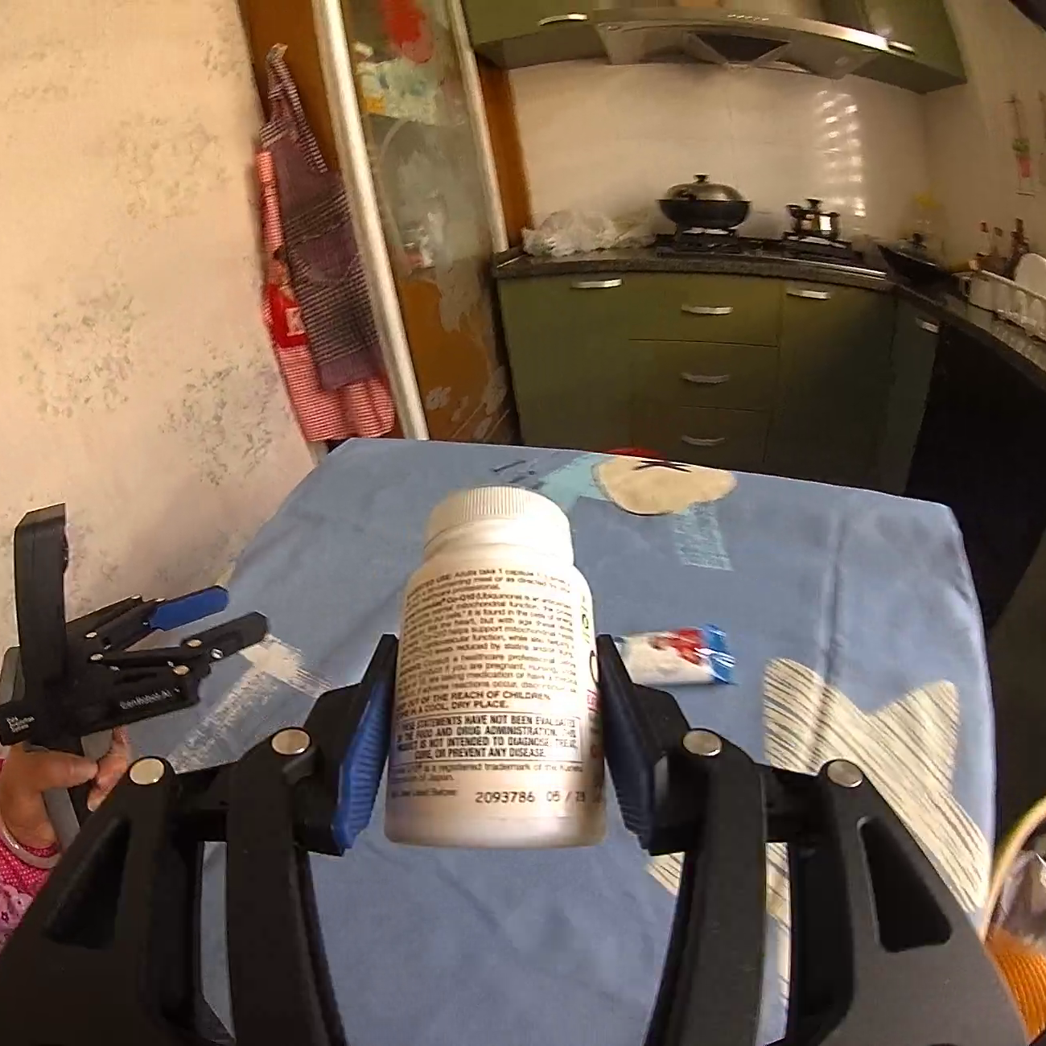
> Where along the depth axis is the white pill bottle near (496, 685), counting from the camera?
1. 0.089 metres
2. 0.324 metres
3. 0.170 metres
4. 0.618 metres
1
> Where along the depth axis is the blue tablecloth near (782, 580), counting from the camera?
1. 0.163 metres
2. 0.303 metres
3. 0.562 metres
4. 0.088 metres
2
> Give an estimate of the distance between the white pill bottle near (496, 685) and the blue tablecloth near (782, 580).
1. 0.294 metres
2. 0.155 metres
1
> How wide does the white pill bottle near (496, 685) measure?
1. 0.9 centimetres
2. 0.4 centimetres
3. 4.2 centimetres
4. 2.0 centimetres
3
